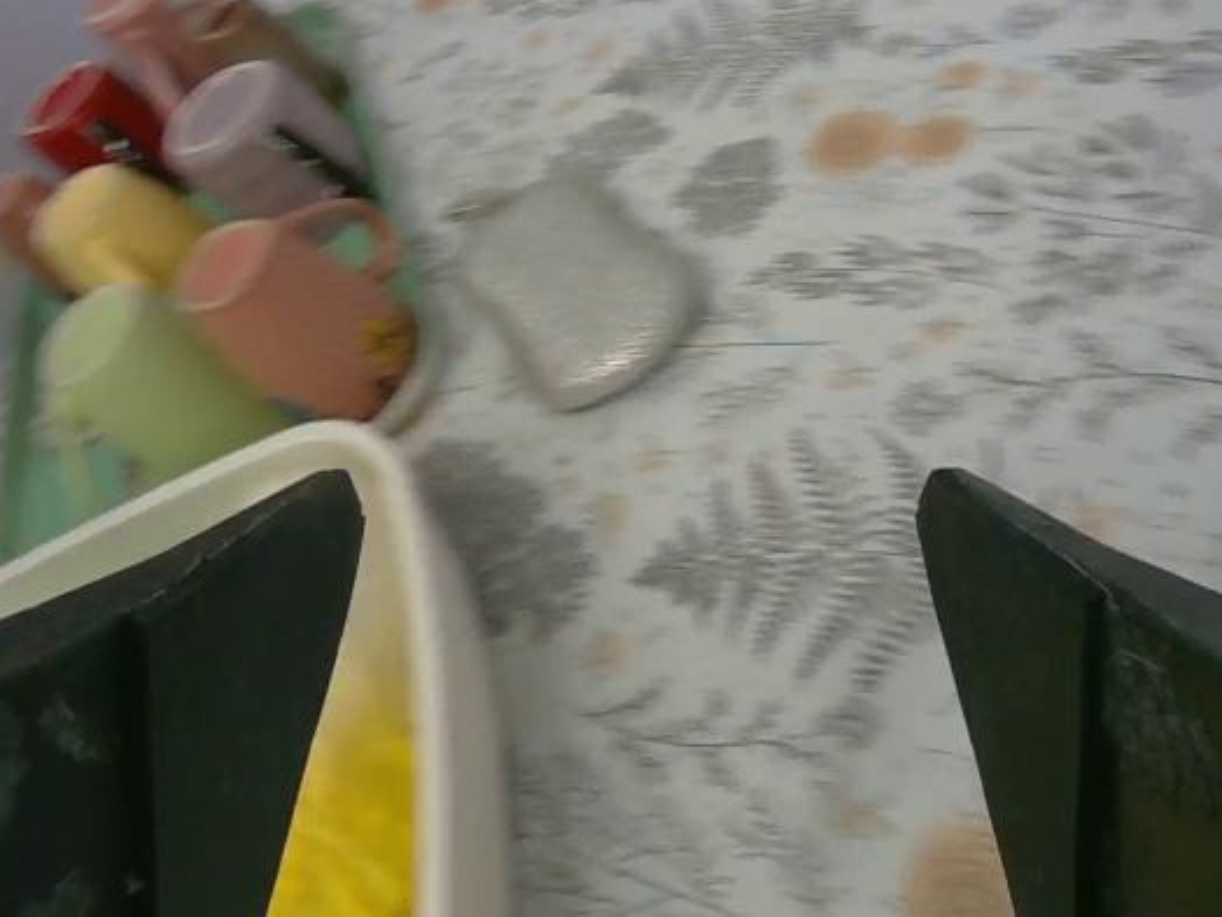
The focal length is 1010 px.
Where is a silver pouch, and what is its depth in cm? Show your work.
Location: (588, 288)
Edge pixels: (501, 331), (648, 232)
Size in the image = √((648 - 501)² + (331 - 232)²) = 177 px
Physical size ≈ 8.4 cm
Distance = focal length · physical size / size in the image = 1010 · 8.4 / 177 = 47.9 cm
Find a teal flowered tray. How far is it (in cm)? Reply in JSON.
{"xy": [40, 509], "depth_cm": 60.1}
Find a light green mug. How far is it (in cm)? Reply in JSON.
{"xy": [143, 390], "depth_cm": 46.9}
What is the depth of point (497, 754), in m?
0.363
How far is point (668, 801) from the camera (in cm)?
34.4
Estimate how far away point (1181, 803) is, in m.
0.079
